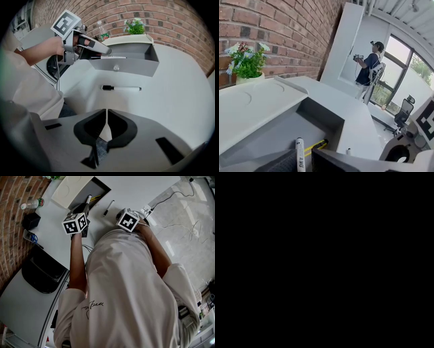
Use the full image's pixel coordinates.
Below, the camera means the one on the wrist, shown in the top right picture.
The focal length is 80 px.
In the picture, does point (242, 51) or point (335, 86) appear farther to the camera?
point (335, 86)

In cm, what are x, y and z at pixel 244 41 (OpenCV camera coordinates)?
(-29.0, -19.8, 21.7)

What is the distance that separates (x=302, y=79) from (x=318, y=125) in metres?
0.48

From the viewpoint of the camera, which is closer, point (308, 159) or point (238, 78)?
point (308, 159)

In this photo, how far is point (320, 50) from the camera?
3.331ft

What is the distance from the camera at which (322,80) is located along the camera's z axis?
4.178 ft

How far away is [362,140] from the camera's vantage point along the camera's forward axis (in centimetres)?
24.9

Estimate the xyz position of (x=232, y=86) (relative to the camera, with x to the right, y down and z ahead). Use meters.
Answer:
(-0.205, -0.015, 0.114)

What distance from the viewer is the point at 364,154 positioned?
0.19m

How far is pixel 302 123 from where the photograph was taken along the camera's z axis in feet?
0.66

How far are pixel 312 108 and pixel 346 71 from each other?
7.189ft

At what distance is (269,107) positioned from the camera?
0.394 feet

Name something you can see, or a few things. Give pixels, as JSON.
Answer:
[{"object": "marker", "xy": [300, 167]}]

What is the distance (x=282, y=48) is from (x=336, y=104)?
44.4 centimetres

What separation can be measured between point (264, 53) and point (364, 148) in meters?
0.56

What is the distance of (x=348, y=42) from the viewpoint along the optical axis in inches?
44.05

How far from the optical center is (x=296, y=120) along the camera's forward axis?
0.20m

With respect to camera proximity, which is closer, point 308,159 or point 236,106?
point 236,106
